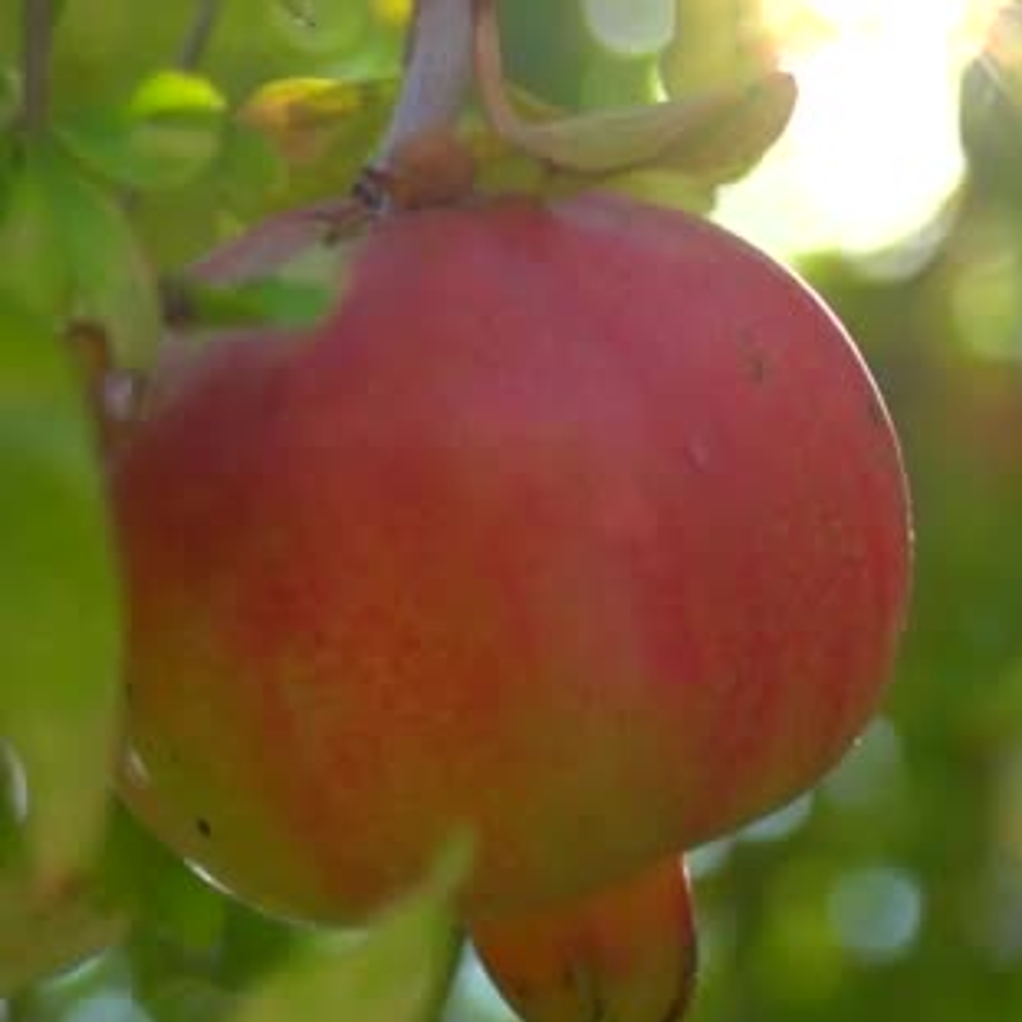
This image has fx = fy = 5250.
### Measured side to side, is the ripe red pomegranate @ <507, 583> larger than 5 in?
A: No
B: Yes
A

### Could you tell me how far apart the blurred leaf @ <665, 133> and the ripe red pomegranate @ <507, 583> really are?
A: 3 in
B: 2 in
C: 4 in
D: 1 in
A

